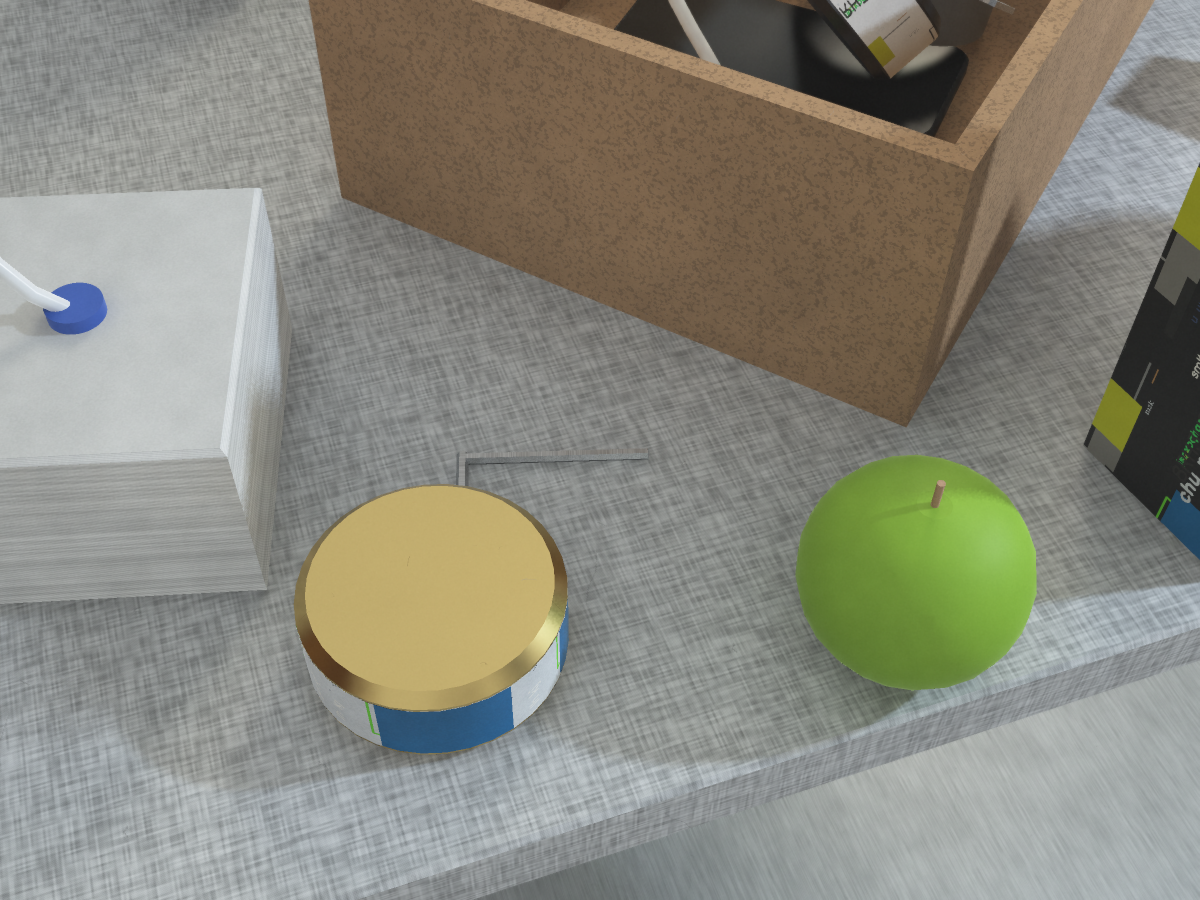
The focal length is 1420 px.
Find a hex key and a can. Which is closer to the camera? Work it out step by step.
Hex key: at (542, 458), depth ≈ 51.5 cm
Can: at (433, 618), depth ≈ 43.2 cm
Comparison: 43.2 < 51.5
Closer to the camera: can
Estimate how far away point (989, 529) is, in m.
0.42
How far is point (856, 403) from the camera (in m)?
0.54
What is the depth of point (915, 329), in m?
0.49
